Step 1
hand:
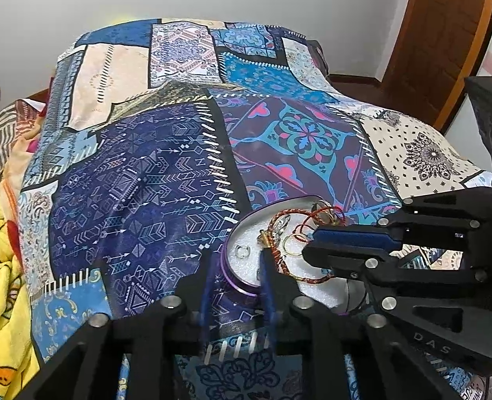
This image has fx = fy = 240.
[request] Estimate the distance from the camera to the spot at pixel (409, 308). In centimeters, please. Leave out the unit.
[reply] 7.7
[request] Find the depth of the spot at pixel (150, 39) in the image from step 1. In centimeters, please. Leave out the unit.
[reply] 50.8
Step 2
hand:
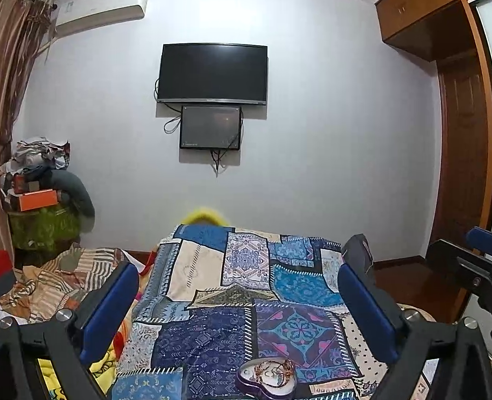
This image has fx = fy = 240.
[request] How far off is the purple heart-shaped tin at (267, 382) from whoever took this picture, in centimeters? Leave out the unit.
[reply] 30.5
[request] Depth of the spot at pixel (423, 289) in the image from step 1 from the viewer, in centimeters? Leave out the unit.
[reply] 8.4
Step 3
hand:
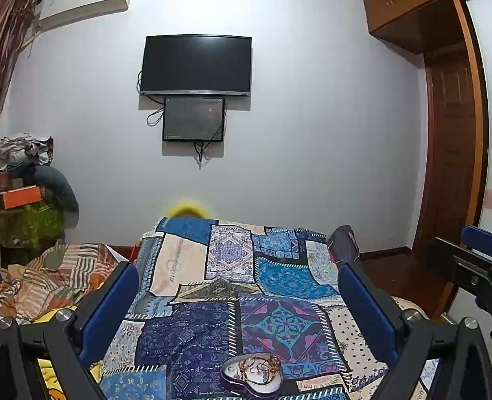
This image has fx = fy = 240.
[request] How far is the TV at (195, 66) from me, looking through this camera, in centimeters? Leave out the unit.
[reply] 138.2
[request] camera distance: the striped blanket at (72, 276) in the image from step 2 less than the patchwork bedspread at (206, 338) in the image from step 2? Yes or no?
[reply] no
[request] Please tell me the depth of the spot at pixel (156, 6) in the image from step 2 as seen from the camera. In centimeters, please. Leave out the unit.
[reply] 134.8
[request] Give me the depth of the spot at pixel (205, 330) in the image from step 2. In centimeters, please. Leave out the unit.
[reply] 44.6
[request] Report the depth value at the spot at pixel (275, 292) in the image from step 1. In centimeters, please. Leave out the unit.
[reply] 8.7
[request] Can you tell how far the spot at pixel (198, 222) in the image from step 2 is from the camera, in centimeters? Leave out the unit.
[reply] 169.8
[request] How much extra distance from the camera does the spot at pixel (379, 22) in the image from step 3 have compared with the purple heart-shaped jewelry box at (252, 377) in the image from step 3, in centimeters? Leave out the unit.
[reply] 106.7
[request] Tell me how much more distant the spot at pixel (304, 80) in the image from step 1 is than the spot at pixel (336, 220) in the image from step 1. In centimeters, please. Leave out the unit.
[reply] 43.5
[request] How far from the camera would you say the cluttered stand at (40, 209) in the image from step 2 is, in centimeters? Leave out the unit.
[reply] 110.9
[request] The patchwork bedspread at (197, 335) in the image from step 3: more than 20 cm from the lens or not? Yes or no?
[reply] yes
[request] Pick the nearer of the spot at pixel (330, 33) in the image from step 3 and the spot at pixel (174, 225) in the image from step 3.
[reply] spot at pixel (174, 225) in the image from step 3
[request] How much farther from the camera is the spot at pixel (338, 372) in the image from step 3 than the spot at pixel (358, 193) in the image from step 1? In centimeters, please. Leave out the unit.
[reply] 8.5
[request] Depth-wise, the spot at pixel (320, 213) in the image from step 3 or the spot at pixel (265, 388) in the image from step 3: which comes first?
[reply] spot at pixel (265, 388) in the image from step 3
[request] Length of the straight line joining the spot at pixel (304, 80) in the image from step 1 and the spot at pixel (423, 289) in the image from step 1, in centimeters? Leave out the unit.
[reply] 65.6
